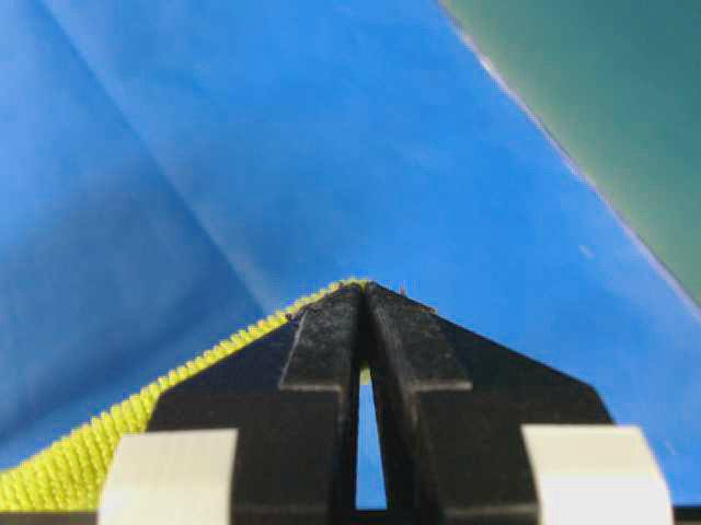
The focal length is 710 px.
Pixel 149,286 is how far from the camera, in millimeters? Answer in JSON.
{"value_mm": 351}
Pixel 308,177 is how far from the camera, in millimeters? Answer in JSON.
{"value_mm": 370}
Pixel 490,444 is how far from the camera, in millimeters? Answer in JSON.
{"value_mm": 77}
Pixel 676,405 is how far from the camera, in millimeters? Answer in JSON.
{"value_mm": 350}
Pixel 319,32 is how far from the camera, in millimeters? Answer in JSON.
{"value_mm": 394}
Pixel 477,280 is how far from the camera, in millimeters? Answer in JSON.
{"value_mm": 359}
